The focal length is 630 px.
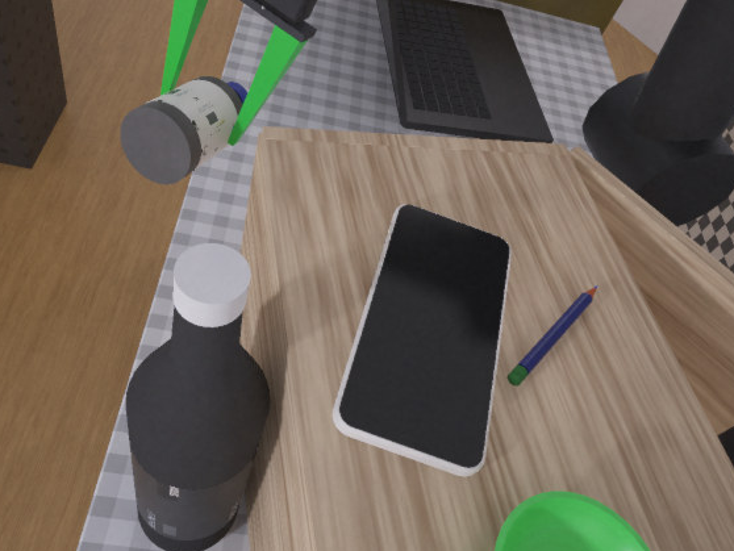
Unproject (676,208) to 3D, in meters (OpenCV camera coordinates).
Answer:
(0.301, -0.065, 0.618)

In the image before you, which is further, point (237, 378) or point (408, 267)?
point (408, 267)

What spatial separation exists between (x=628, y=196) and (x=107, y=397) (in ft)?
3.760

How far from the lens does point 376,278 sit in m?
0.353

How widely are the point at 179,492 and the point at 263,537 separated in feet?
0.280

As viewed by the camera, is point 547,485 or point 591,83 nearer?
point 547,485

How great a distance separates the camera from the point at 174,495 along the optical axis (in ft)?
1.153

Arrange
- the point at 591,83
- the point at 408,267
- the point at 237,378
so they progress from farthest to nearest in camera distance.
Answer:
the point at 591,83 > the point at 408,267 > the point at 237,378

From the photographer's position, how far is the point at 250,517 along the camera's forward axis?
0.465 metres

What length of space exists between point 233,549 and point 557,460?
0.269m

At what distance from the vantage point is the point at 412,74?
0.872 meters

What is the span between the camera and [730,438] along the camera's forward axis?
1.797ft

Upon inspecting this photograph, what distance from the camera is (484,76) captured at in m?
0.914

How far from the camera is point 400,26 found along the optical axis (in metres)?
0.936

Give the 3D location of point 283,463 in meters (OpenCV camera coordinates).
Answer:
(-0.045, 0.101, 0.338)

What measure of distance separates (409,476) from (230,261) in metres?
0.133

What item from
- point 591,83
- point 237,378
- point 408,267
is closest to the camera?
point 237,378

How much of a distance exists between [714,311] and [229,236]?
1.433 feet

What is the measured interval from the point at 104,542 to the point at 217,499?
0.467 ft

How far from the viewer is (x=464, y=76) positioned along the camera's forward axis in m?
0.899

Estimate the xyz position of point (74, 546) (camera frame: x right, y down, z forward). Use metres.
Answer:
(-0.528, 0.489, 1.120)

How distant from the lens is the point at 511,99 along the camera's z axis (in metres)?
0.896
